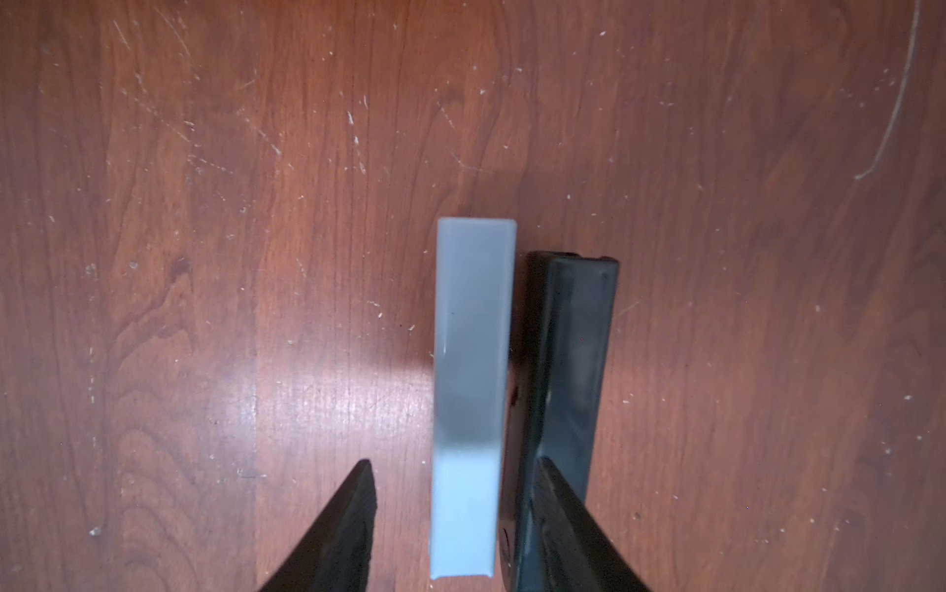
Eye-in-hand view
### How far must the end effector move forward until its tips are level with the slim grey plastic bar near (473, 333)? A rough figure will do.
Around 0.03 metres

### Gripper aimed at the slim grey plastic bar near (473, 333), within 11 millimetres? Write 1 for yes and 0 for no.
0

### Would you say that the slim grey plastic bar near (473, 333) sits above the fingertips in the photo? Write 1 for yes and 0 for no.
1

